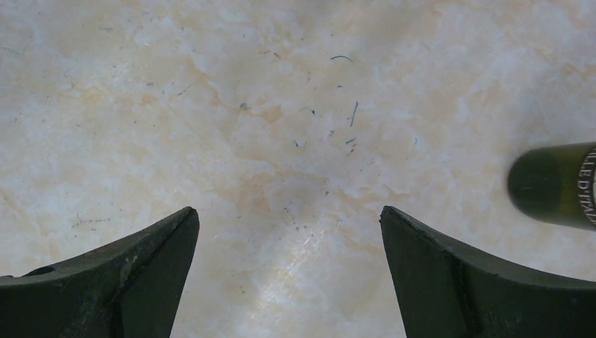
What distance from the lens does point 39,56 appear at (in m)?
0.26

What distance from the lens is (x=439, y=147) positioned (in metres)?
0.30

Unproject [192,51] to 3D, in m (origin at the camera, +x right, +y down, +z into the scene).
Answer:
(-0.097, -0.109, 0.276)

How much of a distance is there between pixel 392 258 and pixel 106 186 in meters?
0.25

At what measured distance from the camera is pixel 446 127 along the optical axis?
29.9 centimetres

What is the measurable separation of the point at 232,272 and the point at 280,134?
0.13m

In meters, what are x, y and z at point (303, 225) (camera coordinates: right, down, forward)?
(0.005, 0.051, 0.284)

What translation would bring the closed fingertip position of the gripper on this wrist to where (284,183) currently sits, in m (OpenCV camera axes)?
(-0.009, -0.009, 0.134)

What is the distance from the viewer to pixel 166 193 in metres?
0.27

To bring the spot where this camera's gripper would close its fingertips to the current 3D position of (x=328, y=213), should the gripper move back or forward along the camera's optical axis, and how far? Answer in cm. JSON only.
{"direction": "forward", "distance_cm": 13.7}

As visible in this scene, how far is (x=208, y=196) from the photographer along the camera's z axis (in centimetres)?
27.6

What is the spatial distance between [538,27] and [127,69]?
408mm

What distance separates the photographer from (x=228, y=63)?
27.9cm

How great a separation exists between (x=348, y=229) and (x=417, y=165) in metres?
0.09

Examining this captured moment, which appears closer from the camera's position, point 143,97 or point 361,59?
point 143,97

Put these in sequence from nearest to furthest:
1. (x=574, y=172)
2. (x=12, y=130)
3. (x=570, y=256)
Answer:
(x=574, y=172), (x=12, y=130), (x=570, y=256)

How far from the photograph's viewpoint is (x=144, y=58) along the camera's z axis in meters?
0.27

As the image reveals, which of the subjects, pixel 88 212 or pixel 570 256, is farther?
pixel 570 256

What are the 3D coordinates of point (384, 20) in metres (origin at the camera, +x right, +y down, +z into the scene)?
(0.084, -0.146, 0.294)

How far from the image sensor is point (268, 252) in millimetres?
280

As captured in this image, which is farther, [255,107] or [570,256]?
[570,256]

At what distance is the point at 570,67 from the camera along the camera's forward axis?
12.37 inches

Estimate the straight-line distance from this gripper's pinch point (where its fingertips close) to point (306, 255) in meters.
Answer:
0.15

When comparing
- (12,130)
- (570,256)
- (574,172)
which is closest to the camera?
(574,172)

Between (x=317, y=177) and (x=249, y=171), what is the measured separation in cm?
6.3

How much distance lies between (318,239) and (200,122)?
15.2cm

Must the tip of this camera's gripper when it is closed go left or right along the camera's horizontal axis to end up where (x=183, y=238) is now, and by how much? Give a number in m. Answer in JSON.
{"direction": "left", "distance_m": 0.044}
